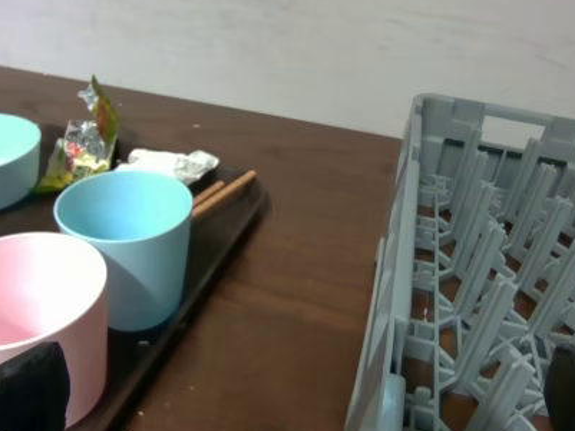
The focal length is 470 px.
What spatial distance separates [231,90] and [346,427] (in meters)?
0.480

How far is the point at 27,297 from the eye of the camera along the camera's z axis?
0.817 feet

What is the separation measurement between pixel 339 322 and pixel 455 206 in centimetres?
19.0

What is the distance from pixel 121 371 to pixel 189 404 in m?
0.046

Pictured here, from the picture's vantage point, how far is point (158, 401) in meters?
0.268

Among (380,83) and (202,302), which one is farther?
(380,83)

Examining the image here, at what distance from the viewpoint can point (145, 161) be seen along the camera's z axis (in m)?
0.445

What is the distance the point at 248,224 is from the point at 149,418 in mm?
185

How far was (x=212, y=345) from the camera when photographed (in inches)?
11.97

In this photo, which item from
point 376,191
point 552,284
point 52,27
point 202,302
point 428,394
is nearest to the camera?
point 428,394

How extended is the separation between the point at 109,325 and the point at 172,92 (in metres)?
0.426

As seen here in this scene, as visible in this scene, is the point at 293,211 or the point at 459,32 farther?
the point at 459,32

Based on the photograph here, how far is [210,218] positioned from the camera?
0.414 m

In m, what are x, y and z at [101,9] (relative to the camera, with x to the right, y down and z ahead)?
(-0.239, -0.266, 0.609)

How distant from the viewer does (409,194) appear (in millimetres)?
286

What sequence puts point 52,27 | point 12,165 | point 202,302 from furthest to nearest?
point 52,27
point 12,165
point 202,302

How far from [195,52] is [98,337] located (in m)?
0.468

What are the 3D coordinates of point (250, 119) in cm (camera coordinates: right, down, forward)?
(-4.7, -12.5, 61.0)

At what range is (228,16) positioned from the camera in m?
0.574

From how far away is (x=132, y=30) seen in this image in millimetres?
614

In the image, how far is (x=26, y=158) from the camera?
39.0 cm

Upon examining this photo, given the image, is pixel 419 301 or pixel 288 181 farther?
pixel 288 181

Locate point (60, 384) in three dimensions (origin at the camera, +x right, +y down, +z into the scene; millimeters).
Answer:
(-39, 29, 82)
